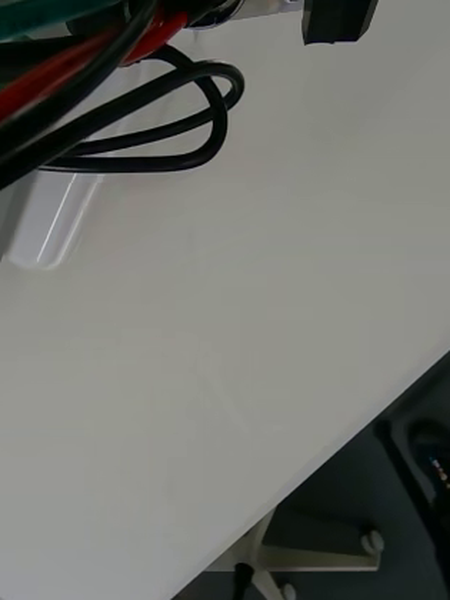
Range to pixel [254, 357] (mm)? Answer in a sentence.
The depth of pixel [254, 357] is 435 millimeters.

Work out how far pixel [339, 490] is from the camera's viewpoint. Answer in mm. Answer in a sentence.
The picture puts pixel [339, 490] at a depth of 1593 millimeters.

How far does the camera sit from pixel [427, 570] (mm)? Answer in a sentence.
Pixel [427, 570] appears at a camera distance of 1688 millimeters.

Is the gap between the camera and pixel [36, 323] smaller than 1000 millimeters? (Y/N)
Y

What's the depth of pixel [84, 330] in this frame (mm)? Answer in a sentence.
The range from the camera to pixel [84, 330] is 458 millimeters.

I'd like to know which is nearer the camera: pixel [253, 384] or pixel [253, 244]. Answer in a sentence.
Measured from the camera, the closer of pixel [253, 384] and pixel [253, 244] is pixel [253, 244].

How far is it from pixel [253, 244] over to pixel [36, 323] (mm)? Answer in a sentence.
From pixel [253, 244] to pixel [36, 323] it is 205 millimeters.

